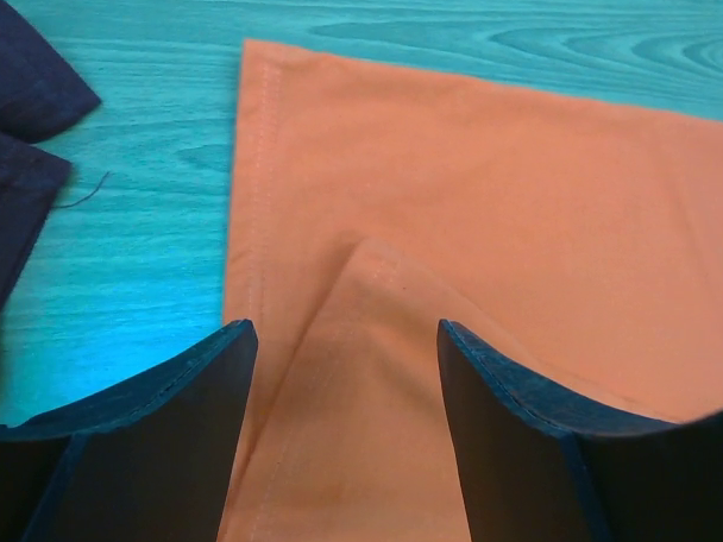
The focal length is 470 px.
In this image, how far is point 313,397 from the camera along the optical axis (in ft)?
0.663

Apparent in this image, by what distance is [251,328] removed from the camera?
0.479ft

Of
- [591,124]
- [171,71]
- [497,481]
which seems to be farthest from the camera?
[591,124]

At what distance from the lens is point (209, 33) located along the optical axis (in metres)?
0.225

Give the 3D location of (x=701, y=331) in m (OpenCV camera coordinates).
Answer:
(0.181, 0.032, 0.244)

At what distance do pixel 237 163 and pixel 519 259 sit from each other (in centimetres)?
14.4

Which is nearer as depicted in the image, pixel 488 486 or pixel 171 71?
pixel 488 486

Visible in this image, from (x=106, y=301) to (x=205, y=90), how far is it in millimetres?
106

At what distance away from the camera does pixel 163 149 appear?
211mm

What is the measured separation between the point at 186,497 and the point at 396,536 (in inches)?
5.29

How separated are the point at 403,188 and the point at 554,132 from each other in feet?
0.306

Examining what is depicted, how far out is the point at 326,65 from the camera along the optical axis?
0.233 meters

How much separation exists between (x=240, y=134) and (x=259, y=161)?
0.61 inches

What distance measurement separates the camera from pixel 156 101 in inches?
8.43

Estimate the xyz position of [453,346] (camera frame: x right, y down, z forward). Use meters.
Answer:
(0.025, 0.021, 0.128)

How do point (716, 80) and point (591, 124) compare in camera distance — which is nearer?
point (591, 124)

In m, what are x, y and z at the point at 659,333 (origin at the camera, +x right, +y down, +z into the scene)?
(0.156, 0.033, 0.240)

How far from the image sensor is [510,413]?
0.258ft

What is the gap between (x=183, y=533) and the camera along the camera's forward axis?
0.092m

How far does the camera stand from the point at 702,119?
0.271m

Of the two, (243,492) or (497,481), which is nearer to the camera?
(497,481)

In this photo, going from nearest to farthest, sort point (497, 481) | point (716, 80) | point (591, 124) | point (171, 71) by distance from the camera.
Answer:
1. point (497, 481)
2. point (171, 71)
3. point (591, 124)
4. point (716, 80)

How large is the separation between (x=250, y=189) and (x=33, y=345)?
0.359 ft
